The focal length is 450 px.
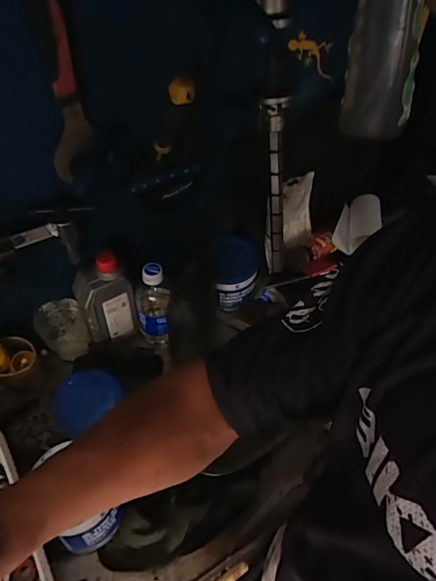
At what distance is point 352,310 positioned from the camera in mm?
306

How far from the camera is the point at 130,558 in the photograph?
1.754ft

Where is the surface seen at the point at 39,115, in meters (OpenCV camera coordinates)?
(-0.200, -0.197, 0.499)

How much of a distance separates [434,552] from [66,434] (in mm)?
540

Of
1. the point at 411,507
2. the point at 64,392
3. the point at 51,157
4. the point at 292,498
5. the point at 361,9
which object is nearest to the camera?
the point at 411,507

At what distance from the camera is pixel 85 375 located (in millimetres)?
666

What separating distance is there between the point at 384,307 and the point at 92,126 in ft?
1.364

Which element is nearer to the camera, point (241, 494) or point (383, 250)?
point (383, 250)

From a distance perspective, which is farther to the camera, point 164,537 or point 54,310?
point 54,310

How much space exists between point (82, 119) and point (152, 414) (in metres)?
0.363

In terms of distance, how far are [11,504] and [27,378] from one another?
48.7 centimetres

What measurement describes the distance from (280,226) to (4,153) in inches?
16.26

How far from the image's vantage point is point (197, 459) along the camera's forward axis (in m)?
0.378

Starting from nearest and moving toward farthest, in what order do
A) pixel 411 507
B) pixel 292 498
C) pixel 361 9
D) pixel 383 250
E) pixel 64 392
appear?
pixel 411 507
pixel 383 250
pixel 361 9
pixel 292 498
pixel 64 392

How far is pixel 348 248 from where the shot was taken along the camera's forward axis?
783 millimetres

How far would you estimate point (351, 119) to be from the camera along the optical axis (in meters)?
0.418

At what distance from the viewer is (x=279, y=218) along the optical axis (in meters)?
0.719

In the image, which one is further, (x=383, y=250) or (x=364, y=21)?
(x=364, y=21)

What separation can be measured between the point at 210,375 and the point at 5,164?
350 millimetres

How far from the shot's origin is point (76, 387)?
2.158 feet

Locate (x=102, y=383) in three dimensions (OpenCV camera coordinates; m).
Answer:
(-0.172, 0.139, 0.663)

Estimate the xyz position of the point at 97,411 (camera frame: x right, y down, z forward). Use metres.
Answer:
(-0.177, 0.178, 0.655)

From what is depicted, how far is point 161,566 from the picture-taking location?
0.536 meters
